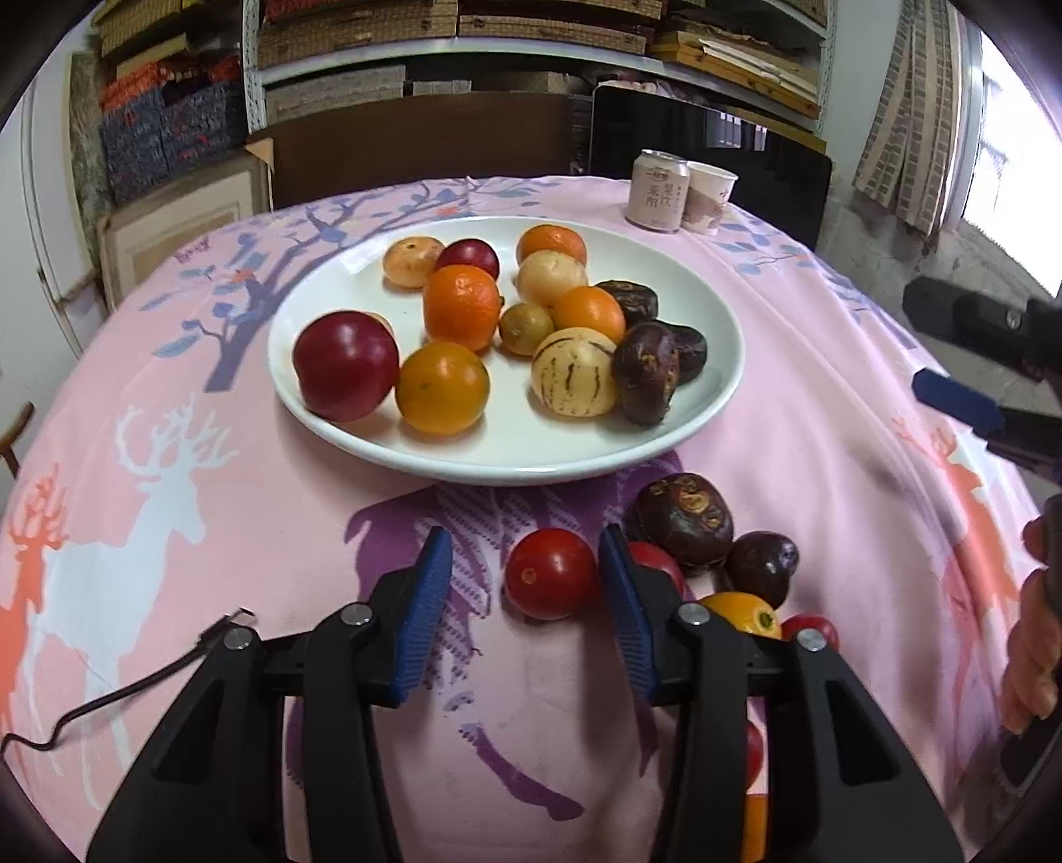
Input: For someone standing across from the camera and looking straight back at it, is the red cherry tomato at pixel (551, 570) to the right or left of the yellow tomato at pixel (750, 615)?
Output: right
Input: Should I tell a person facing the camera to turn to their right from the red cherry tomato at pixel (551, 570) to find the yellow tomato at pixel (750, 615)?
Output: no
